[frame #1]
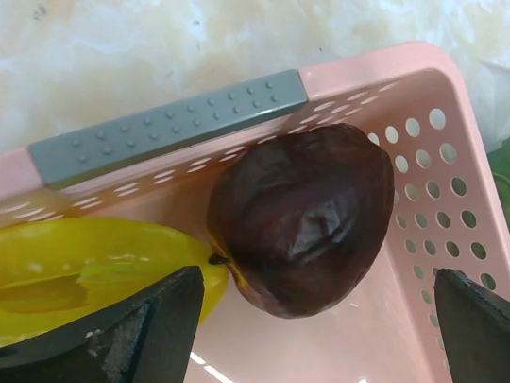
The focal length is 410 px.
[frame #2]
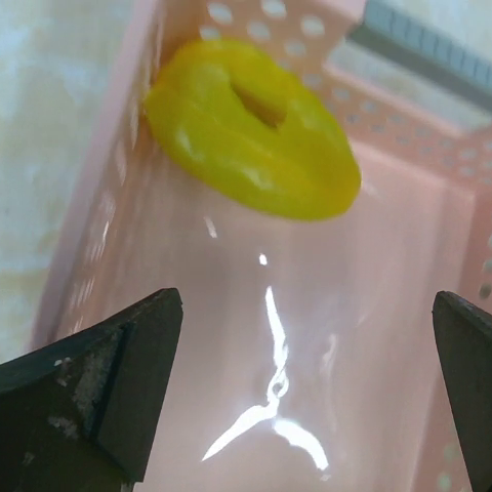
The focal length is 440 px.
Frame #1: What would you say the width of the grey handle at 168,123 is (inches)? 0.5 inches.
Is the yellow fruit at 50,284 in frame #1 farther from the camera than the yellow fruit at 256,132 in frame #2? No.
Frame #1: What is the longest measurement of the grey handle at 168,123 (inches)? 3.1 inches.
